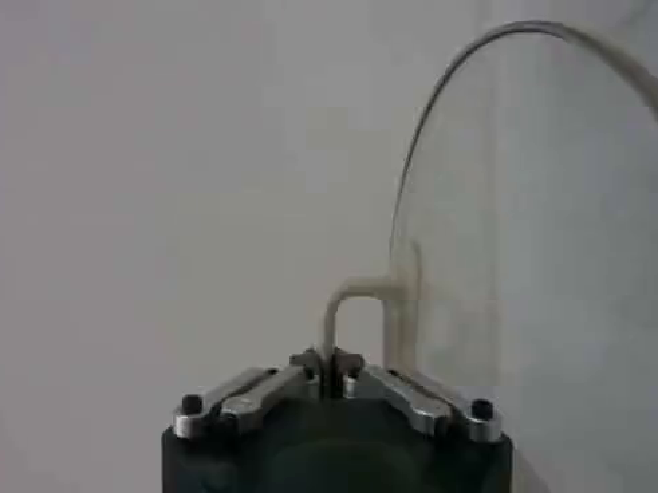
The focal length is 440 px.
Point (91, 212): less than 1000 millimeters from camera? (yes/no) Yes.
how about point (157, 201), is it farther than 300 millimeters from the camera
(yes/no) Yes.
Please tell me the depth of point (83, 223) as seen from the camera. Approximately 526 millimeters.
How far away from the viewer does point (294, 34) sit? Approximately 487 millimeters.
